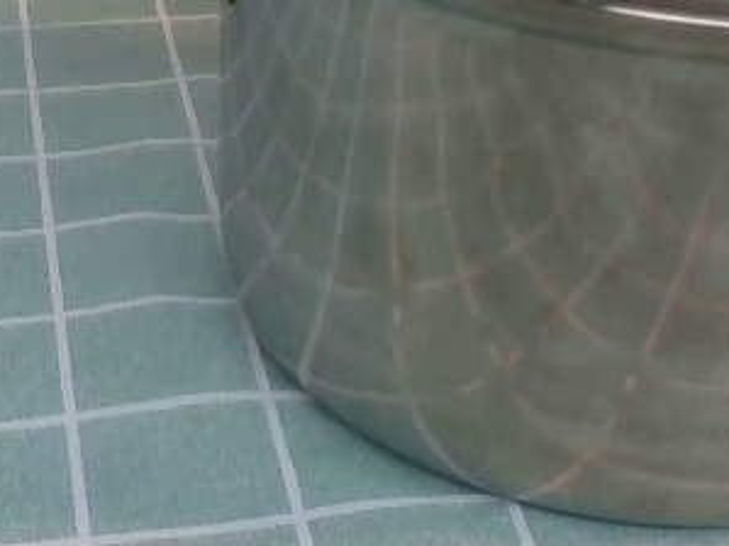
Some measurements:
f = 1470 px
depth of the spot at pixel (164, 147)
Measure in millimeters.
480 mm

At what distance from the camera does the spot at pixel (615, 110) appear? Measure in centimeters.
27.9 cm

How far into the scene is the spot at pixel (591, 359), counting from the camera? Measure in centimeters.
31.9 cm

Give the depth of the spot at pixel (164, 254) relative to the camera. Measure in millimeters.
430 mm

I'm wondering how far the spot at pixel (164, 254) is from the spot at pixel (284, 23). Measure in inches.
5.2 in

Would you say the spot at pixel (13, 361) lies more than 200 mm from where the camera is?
Yes

